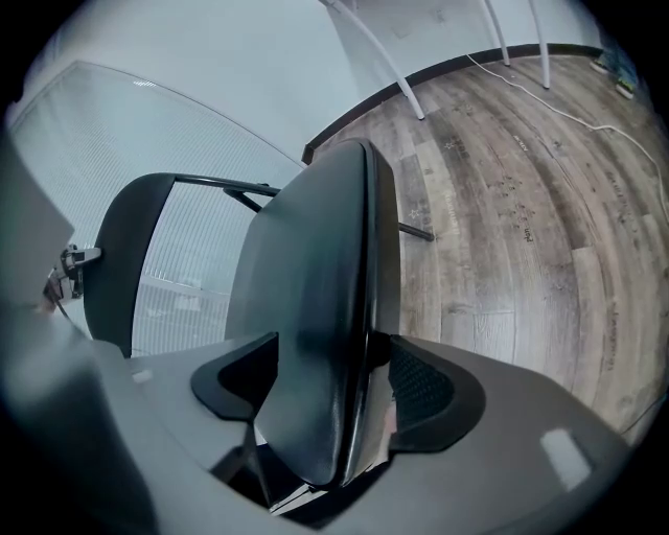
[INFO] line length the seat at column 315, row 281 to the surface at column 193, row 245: 81 centimeters
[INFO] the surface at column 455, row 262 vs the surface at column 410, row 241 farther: the surface at column 410, row 241
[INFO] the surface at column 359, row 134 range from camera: 80 centimeters
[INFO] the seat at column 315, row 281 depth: 12 centimeters
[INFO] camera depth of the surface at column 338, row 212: 12 centimeters
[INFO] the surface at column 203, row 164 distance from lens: 62 centimeters
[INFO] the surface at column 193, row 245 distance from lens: 59 centimeters
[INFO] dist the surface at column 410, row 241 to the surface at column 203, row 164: 107 centimeters
